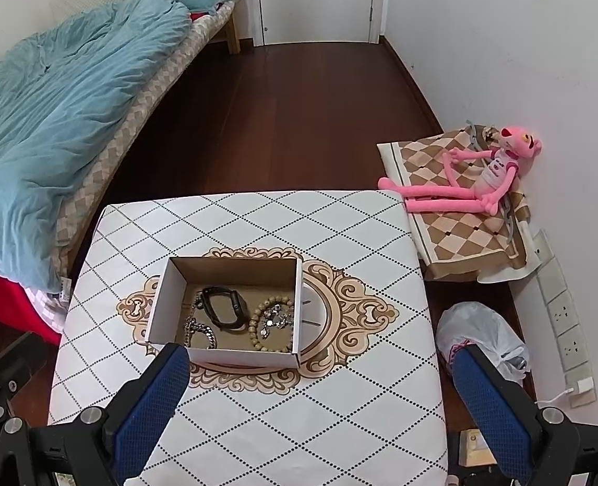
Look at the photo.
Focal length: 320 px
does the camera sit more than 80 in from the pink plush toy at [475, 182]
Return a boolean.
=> false
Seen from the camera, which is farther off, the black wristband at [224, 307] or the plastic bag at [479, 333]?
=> the plastic bag
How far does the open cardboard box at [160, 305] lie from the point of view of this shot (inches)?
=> 14.9 in
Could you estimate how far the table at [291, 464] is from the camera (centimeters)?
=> 31.2 cm
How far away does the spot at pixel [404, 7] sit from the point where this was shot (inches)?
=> 58.5 in
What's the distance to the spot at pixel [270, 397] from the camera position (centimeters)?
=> 36.3 cm
